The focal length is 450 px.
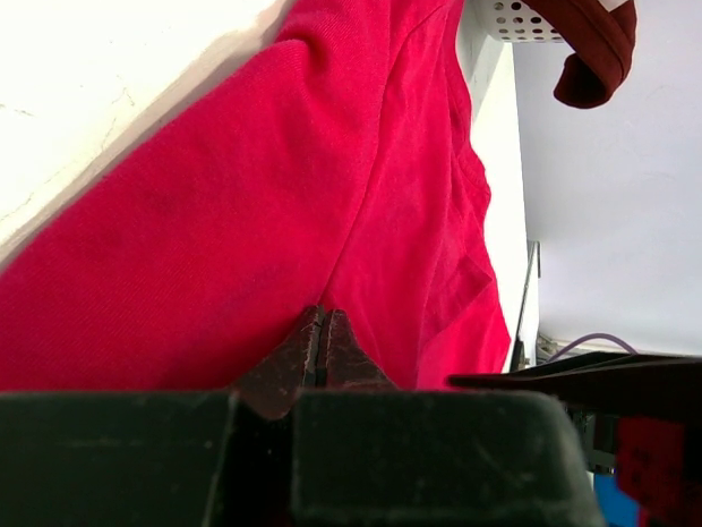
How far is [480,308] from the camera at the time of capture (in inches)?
12.14

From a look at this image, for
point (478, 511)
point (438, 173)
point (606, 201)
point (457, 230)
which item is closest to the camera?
point (478, 511)

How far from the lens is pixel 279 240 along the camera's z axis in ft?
0.41

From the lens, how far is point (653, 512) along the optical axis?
16.2 cm

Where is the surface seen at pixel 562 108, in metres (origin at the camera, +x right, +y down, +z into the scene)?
(0.264, -0.194, 0.558)

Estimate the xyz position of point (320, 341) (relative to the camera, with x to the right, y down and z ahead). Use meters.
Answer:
(-0.008, 0.020, 0.113)

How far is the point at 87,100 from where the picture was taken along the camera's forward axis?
0.08 meters

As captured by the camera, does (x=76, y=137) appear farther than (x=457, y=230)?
No

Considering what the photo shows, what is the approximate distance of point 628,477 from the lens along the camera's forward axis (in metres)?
0.18

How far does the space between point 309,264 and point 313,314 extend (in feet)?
0.05

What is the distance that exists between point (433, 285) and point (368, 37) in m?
0.13

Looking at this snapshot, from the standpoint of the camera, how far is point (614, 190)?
62.2 cm

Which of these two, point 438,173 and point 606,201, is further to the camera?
point 606,201

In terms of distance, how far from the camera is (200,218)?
0.10 m

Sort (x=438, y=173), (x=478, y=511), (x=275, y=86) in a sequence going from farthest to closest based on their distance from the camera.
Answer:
(x=438, y=173) > (x=275, y=86) > (x=478, y=511)

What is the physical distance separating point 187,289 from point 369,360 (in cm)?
4.3

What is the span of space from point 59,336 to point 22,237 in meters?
0.02

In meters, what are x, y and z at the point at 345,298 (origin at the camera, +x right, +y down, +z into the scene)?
(-0.002, 0.013, 0.159)

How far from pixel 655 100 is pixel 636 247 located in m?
0.25

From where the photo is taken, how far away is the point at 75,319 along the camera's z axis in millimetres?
76

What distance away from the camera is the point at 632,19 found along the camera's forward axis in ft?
0.90

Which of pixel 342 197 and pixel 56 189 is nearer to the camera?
pixel 56 189

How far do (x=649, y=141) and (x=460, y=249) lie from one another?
1.425 feet
